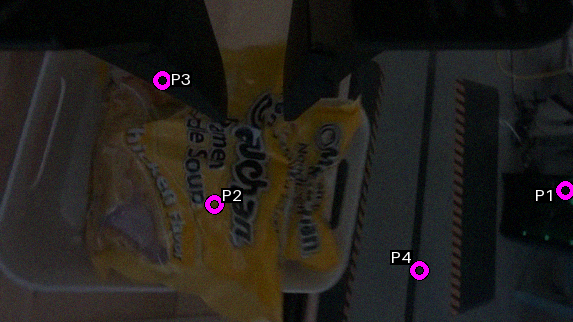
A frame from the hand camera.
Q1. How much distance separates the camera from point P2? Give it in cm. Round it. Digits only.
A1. 13

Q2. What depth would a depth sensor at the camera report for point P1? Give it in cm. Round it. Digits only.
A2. 178

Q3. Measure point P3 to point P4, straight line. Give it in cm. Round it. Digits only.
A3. 186

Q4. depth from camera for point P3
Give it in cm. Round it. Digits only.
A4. 7

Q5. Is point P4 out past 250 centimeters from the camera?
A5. no

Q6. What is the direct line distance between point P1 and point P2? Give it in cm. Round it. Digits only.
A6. 243

